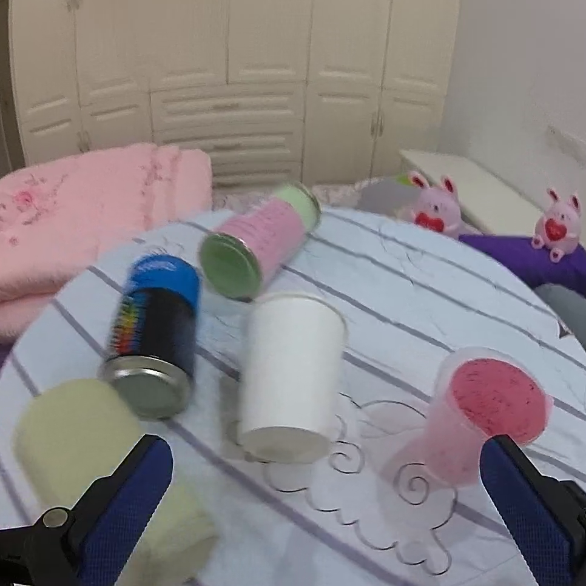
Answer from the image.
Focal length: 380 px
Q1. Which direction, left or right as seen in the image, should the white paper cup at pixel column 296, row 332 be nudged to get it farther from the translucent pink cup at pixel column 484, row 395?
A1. left

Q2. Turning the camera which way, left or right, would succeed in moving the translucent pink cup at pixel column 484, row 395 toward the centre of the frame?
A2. right

